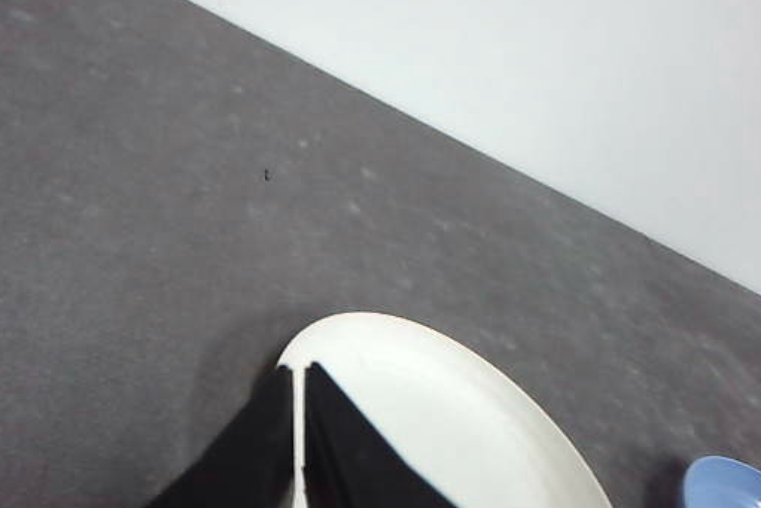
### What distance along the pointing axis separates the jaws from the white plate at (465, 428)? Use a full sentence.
The along-axis distance from the fingertips to the white plate at (465, 428) works out to 21.3 cm.

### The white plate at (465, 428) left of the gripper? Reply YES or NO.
NO

